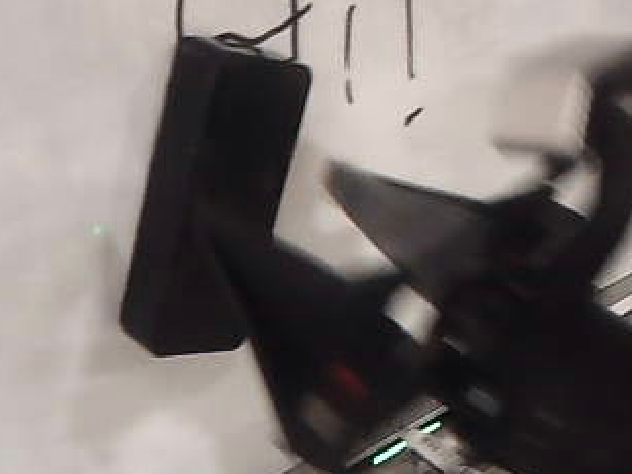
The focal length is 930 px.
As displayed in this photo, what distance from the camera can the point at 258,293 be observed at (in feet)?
0.92

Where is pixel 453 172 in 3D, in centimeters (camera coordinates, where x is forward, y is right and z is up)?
(47.9, 7.0, 3.3)

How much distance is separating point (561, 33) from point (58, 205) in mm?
279

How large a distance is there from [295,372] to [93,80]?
0.449ft

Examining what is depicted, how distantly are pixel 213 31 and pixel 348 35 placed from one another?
0.07 metres

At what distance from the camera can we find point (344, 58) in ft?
1.32

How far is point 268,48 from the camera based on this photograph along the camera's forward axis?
0.38 meters

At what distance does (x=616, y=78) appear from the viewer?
23.6 centimetres

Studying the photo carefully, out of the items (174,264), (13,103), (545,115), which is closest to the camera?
(545,115)

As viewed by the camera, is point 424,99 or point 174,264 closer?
point 174,264

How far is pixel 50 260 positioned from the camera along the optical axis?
1.148 feet

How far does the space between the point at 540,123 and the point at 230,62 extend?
138 mm

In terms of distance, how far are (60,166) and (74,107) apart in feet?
0.07

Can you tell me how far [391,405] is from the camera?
24.7 centimetres

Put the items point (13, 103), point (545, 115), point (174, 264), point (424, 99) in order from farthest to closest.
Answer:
point (424, 99) → point (174, 264) → point (13, 103) → point (545, 115)

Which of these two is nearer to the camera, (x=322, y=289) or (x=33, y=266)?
(x=322, y=289)

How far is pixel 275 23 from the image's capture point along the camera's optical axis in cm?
37.3

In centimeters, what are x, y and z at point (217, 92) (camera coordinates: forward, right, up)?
(34.3, -3.6, 5.2)

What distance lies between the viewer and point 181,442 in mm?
437

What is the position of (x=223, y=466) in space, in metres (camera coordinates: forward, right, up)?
(0.464, -0.047, -0.117)

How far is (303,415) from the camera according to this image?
261mm

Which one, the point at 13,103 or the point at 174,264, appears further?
the point at 174,264

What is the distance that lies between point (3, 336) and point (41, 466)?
7.2 centimetres
